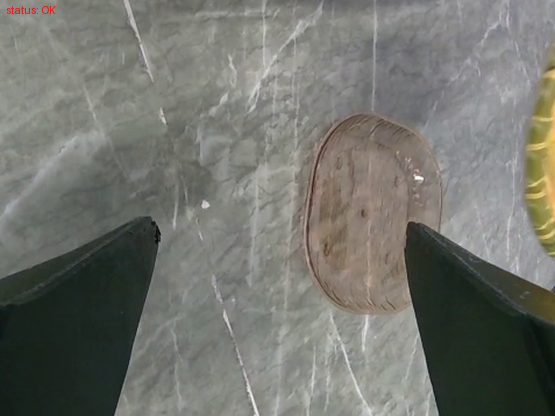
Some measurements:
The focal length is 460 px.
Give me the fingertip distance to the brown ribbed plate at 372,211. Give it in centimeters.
21.8 cm
